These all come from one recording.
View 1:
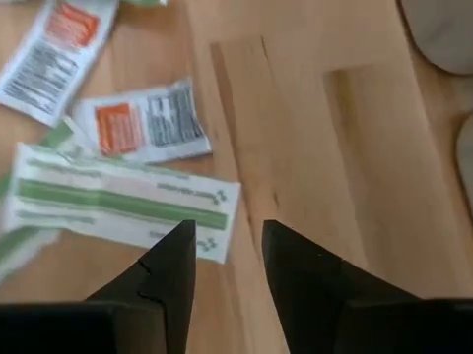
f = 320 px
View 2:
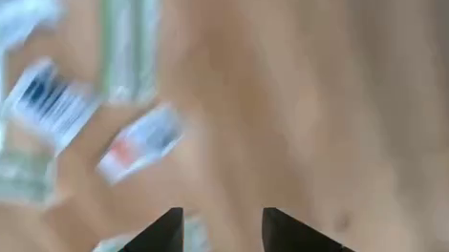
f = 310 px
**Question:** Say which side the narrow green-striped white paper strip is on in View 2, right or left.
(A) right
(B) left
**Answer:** B

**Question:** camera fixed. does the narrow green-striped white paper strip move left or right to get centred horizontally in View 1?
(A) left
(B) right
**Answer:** B

